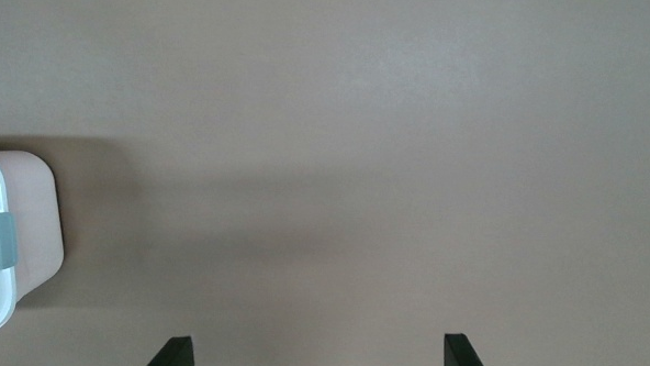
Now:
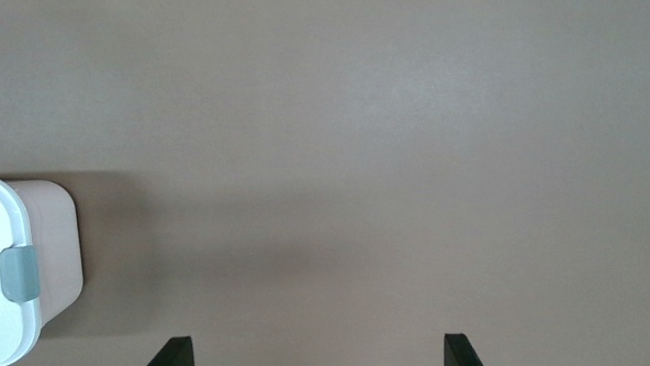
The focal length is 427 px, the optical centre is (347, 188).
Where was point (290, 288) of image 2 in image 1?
[273, 263]
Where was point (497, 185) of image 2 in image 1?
[485, 163]
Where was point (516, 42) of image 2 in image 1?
[509, 16]
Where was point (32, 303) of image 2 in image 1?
[8, 272]
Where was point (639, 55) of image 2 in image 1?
[635, 32]
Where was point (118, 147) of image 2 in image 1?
[98, 117]
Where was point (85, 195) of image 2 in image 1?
[63, 165]
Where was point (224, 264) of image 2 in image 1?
[207, 238]
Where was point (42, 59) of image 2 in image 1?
[17, 23]
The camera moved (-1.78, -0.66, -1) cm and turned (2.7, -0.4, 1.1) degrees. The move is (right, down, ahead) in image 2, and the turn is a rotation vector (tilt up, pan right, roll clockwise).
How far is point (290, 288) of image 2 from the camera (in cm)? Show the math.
In image 1: (273, 263)
Lens distortion: small
Without the rotation = (273, 263) rotated by (-2.7, 0.4, -1.1) degrees = (277, 285)
Shift in x = 277 - 290 = -13 px
Pixels from centre = 277 - 347 = -70 px
Depth = (focal length · move right - pixels from centre · move ahead) / shift = (427 · (-1.78) - (-70) · (-1)) / (-13) = (-760.06 - 70) / (-13) = -830.06 / (-13) = 63.9 cm
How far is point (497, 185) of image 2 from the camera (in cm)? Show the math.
In image 1: (485, 163)
Lens distortion: small
Without the rotation = (485, 163) rotated by (-2.7, 0.4, -1.1) degrees = (488, 180)
Shift in x = 488 - 497 = -9 px, too small to triangulate
Depth ≈ 62.6 cm
